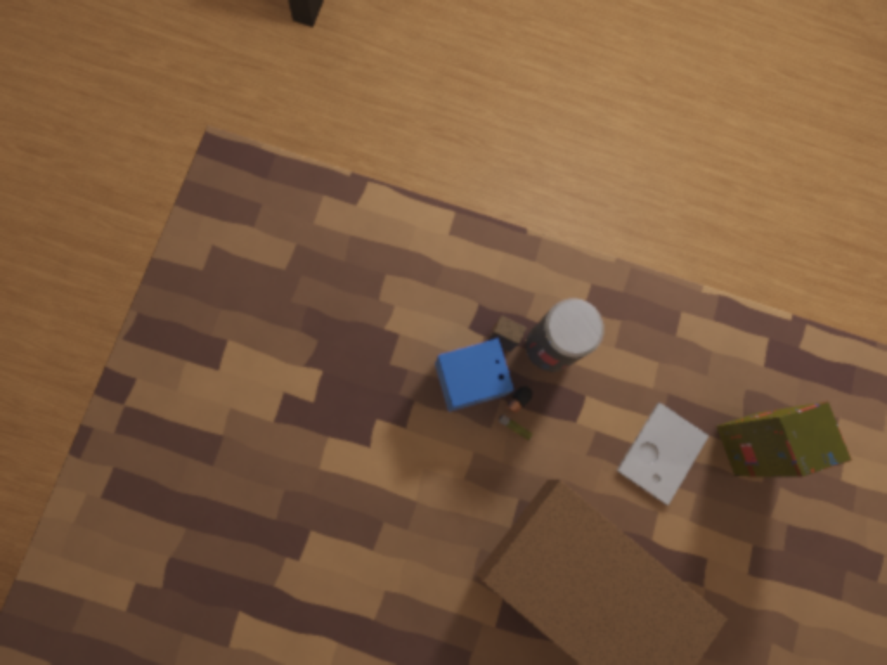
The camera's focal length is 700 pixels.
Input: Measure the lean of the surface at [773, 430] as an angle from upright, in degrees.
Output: 1 degree
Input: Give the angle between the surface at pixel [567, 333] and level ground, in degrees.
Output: 0 degrees
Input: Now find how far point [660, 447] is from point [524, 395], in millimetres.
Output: 182 millimetres
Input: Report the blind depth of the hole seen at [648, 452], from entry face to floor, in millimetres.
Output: 4 millimetres
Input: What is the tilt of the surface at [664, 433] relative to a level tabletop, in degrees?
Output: 0 degrees
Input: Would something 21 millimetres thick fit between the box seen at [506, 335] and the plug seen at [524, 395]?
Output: yes
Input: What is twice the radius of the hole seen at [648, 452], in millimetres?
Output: 27 millimetres
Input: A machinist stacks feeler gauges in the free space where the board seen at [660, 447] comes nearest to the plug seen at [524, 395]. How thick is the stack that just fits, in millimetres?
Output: 136 millimetres
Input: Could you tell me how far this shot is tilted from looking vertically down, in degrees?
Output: 12 degrees
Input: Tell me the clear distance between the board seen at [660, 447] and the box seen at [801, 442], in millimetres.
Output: 17 millimetres
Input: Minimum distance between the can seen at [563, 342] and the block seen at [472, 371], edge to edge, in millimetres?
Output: 42 millimetres
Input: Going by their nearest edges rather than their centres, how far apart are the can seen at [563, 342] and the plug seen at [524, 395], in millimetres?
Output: 29 millimetres
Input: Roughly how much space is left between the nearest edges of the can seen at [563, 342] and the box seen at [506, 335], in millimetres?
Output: 11 millimetres
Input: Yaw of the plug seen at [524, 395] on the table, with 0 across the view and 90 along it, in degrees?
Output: 46 degrees
